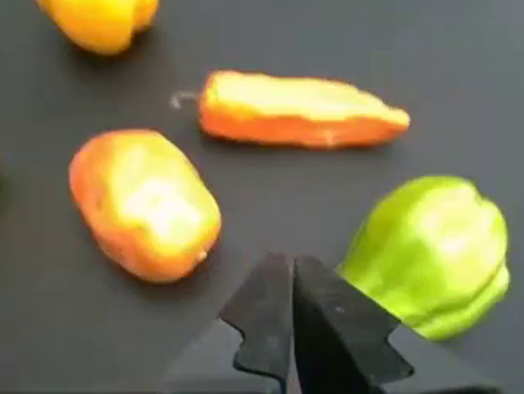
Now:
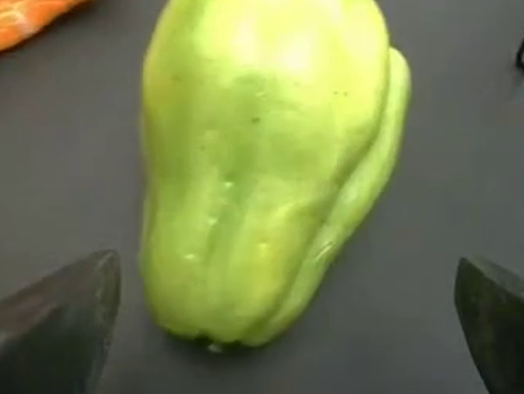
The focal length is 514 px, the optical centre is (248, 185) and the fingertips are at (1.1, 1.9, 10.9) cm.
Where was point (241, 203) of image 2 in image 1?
[383, 293]
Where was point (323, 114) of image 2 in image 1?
[444, 278]
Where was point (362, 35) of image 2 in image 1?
[491, 251]
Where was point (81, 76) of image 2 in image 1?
[341, 182]
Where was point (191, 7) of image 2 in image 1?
[411, 196]
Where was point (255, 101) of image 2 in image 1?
[415, 256]
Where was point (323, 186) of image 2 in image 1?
[423, 310]
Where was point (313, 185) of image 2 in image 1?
[419, 306]
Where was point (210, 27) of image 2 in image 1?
[414, 211]
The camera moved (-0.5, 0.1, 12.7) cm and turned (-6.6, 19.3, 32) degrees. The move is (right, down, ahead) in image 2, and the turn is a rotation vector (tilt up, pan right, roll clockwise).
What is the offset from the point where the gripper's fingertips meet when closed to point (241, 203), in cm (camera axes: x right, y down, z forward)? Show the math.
Match in image 1: (383, 293)
Lens distortion: small
Corrected for the turn = (383, 293) rotated by (6.6, -19.3, -32) degrees = (233, 195)
Shift in x = 233 - 241 = -8 px, too small to triangulate
Depth ~ 11.3 cm
Right of the camera = (x - centre x) * depth / focal length = (241 - 248) * 11.3 / 514 = -0.2 cm
Down from the camera = (y - centre y) * depth / focal length = (203 - 185) * 11.3 / 514 = 0.4 cm
Offset = (right, down, depth) - fingertips = (-0.2, 0.4, 11.3) - (1.1, 1.9, 10.9) = (-1.3, -1.5, 0.4) cm
Would the fingertips close on that exact spot? maybe
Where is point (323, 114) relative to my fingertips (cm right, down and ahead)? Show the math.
Match in image 1: (444, 278)
Lens distortion: small
Corrected for the turn = (444, 278) rotated by (6.6, -19.3, -32) degrees = (272, 152)
Shift in x = 272 - 323 = -51 px
Pixels from centre = 272 - 248 = 24 px
Depth = (focal length * move right - pixels from centre * move ahead) / shift = (514 * (-0.5) - 24 * 12.7) / (-51) = (-257 - 304.8) / (-51) = -561.8 / (-51) = 11.0 cm
Right of the camera = (x - centre x) * depth / focal length = (323 - 248) * 11.0 / 514 = 1.6 cm
Down from the camera = (y - centre y) * depth / focal length = (114 - 185) * 11.0 / 514 = -1.5 cm
Offset = (right, down, depth) - fingertips = (1.6, -1.5, 11.0) - (1.1, 1.9, 10.9) = (0.5, -3.4, 0.1) cm
Would the fingertips close on that exact spot? no
